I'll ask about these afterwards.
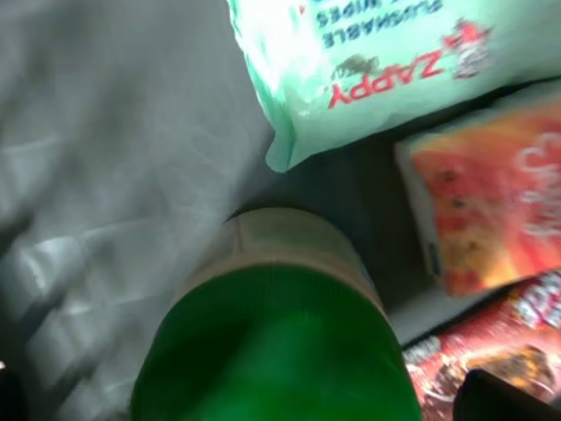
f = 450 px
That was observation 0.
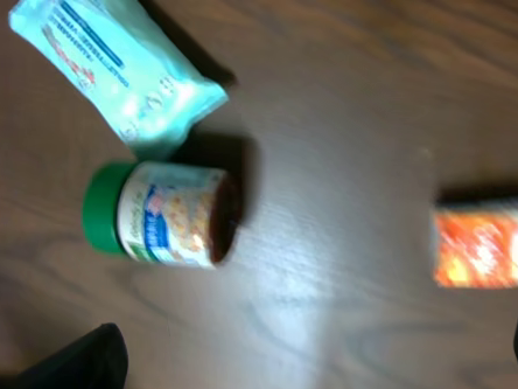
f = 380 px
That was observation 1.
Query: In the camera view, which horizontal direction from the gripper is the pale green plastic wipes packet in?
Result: Left
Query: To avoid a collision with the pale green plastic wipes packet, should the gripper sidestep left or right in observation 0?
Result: Left
